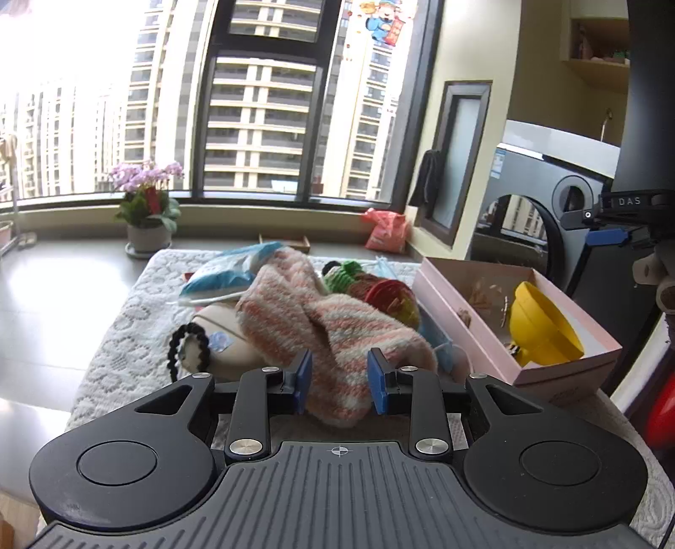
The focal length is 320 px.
Depth-wise, the open pale pink cardboard box at (561, 372) or the blue-and-white plastic packet at (230, 270): which comes first?
The open pale pink cardboard box is the nearer one.
Assess if the spot at pixel (570, 123) is at a larger distance from the camera than the fluffy pink-and-white striped knitted cloth at (304, 313).
Yes
i need the depth for the spot at pixel (300, 162)
Give it in cm.
About 189.1 centimeters from the camera.
Tell me the distance from the viewpoint to the spot at pixel (388, 91). Give it in cm.
181.4 centimeters.
